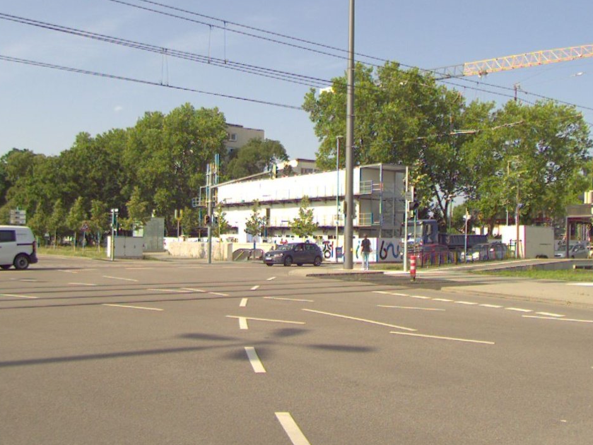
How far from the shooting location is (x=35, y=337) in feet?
26.5

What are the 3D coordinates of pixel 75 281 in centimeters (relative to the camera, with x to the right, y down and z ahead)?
(-620, 158, 1700)

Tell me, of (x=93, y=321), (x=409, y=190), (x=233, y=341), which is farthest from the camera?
(x=409, y=190)

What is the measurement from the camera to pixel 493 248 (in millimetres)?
36859

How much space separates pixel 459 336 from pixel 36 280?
474 inches

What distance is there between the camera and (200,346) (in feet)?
25.6

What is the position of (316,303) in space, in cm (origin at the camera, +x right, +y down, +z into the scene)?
(40, 162, 1293)

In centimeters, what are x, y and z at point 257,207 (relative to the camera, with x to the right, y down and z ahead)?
(-471, -168, 7348)

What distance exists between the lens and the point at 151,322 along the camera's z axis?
981 centimetres

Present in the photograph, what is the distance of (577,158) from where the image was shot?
7909cm

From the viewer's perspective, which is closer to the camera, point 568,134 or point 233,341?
point 233,341

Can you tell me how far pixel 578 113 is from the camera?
75339mm

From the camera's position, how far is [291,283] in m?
18.0

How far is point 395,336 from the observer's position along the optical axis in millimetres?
9136

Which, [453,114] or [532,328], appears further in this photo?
[453,114]

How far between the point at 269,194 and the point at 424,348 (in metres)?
63.3

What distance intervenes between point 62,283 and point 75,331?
8258 mm

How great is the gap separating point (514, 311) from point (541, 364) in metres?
5.04

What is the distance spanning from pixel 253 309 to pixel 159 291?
148 inches

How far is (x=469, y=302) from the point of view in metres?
13.9

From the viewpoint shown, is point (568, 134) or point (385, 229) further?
point (568, 134)

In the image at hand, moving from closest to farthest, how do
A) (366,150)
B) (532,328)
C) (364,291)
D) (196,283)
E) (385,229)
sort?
(532,328) < (364,291) < (196,283) < (385,229) < (366,150)

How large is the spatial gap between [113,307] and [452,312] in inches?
253
